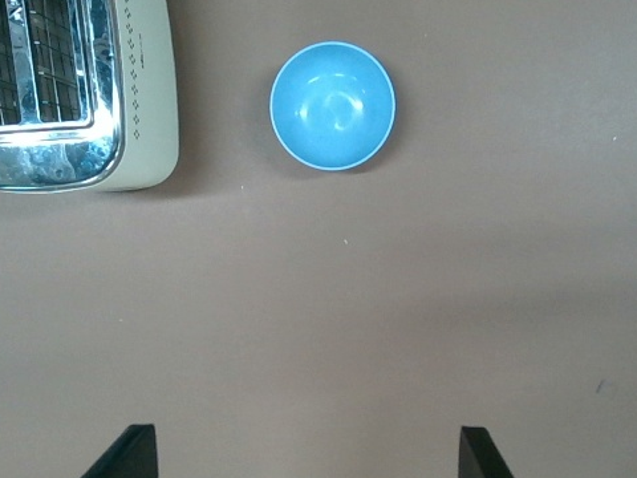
- What distance separates the point at 623,122 from the camera? Use a full sentence.
- In this image, the depth of the point at 623,122 is roughly 0.594 meters.
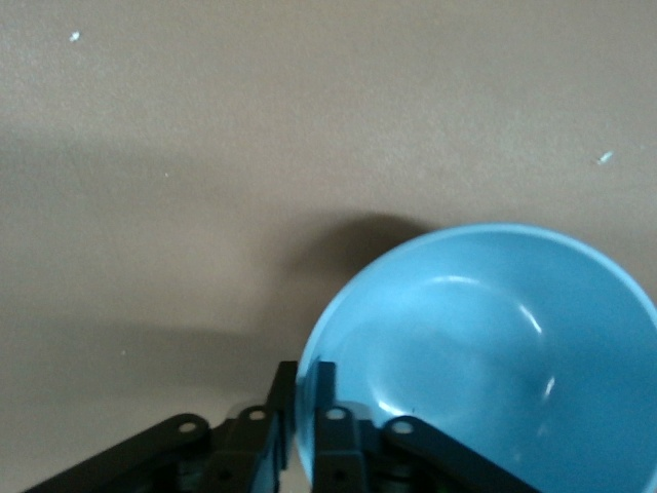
- What distance separates the point at 99,217 from the camera? Use a full sentence.
- In this image, the depth of the point at 99,217 is roughly 0.155 meters.
